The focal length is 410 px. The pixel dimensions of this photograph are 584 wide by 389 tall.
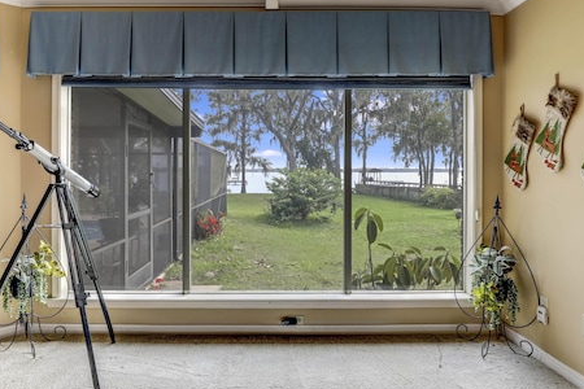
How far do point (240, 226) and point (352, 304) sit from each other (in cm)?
99

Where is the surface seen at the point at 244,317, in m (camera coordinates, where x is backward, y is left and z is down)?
(-3.02, 0.35, 0.88)

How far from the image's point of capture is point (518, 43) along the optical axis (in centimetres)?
278

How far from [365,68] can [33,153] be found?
210 cm

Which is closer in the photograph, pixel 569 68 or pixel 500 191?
pixel 569 68

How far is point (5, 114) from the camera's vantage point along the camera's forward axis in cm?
276

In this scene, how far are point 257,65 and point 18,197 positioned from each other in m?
1.96

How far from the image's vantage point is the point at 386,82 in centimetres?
288

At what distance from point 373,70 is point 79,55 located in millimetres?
2036

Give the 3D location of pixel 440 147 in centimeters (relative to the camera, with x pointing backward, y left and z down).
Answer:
(-309, -112, -36)

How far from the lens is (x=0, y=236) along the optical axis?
9.21 ft

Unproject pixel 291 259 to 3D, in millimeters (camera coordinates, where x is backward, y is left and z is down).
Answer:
(-3130, 9, 489)

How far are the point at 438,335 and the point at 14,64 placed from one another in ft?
11.8

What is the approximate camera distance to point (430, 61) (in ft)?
9.16

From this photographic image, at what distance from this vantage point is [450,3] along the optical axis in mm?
2812

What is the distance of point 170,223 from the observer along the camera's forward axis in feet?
10.1

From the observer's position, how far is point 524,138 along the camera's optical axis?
2.70 meters

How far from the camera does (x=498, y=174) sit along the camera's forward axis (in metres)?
3.02

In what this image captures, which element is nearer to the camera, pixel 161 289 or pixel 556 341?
pixel 556 341

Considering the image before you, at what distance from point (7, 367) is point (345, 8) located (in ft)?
10.5

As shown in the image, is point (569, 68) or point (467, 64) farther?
point (467, 64)
